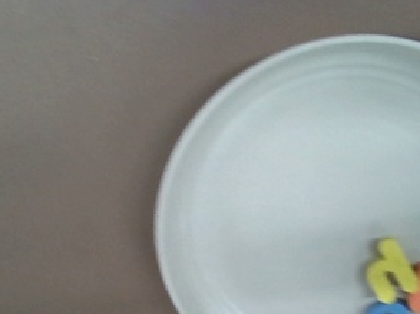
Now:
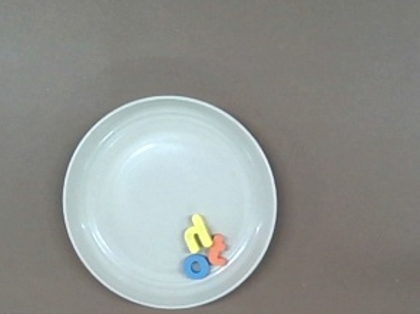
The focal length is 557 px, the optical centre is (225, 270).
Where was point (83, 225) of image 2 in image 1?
[196, 283]
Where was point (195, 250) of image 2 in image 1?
[387, 296]
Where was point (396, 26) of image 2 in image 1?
out of view
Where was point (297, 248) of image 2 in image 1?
out of view
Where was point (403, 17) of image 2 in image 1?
out of view
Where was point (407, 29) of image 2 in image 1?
out of view
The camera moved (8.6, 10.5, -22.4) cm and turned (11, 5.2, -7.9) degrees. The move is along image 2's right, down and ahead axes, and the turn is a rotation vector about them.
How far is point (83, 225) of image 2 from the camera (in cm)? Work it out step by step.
Same point in image 1: (196, 283)
Lens distortion: small
With the camera's turn undone = (196, 283) rotated by (-11, -5.2, 7.9) degrees = (135, 384)
Parallax in y = 384 - 225 = 159 px
Pixels from centre = 384 - 270 = 114 px
Depth = (focal length × move down - pixels from centre × move ahead) / parallax = (557 × 10.5 - 114 × (-22.4)) / 159 = (5848.5 - (-2553.6)) / 159 = 8402.1 / 159 = 52.8 cm
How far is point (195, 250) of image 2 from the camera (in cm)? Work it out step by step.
Same point in image 1: (387, 296)
Lens distortion: small
With the camera's turn undone = (387, 296) rotated by (-11, -5.2, 7.9) degrees = (325, 423)
Parallax in y = 423 - 250 = 173 px
Pixels from centre = 423 - 270 = 153 px
Depth = (focal length × move down - pixels from centre × move ahead) / parallax = (557 × 10.5 - 153 × (-22.4)) / 173 = (5848.5 - (-3427.2)) / 173 = 9275.7 / 173 = 53.6 cm
